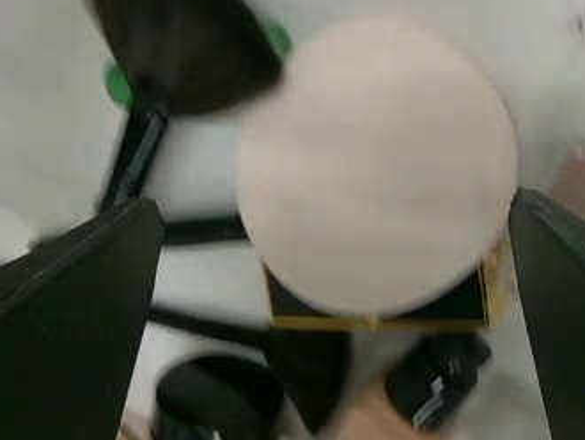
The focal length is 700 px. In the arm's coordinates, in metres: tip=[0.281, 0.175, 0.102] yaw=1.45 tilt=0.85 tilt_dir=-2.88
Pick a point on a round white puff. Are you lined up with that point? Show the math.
Round white puff: at (376, 165)
Where the gripper would land, going straight down: (409, 171)
Error right in the image: about -0.010 m
Error up in the image: about 0.001 m
Image right, in the arm's axes = (cos(yaw), sin(yaw)) = (cos(1.45), sin(1.45)) = (0.121, 0.993)
Image up, in the arm's axes = (-sin(yaw), cos(yaw)) = (-0.993, 0.121)
Move = error right * image right + error up * image up = -0.010 * (0.121, 0.993) + 0.001 * (-0.993, 0.121) = (-0.002, -0.010) m
New position = tip + move = (0.281, 0.175) + (-0.002, -0.010) = (0.279, 0.165) m
Length of the move = sqrt((-0.002)^2 + (-0.010)^2) = 0.010 m
Lined up (within 0.02 m)? 0.010 < 0.02, so yes
